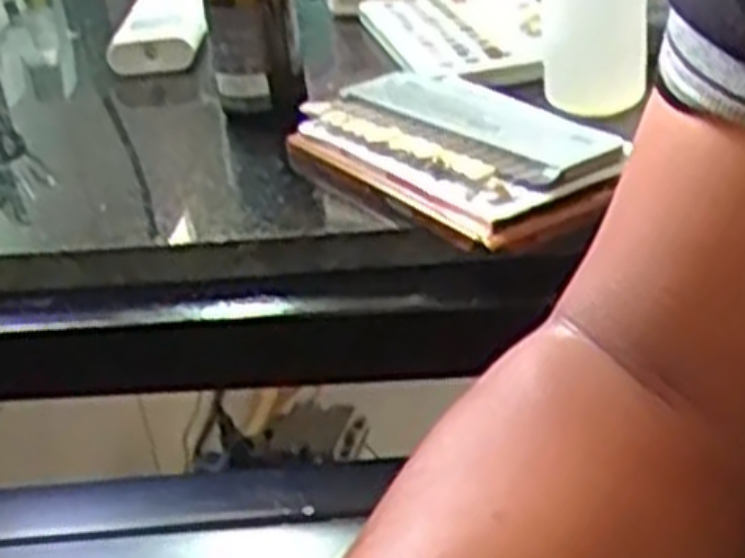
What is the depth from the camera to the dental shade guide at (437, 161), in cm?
50.9
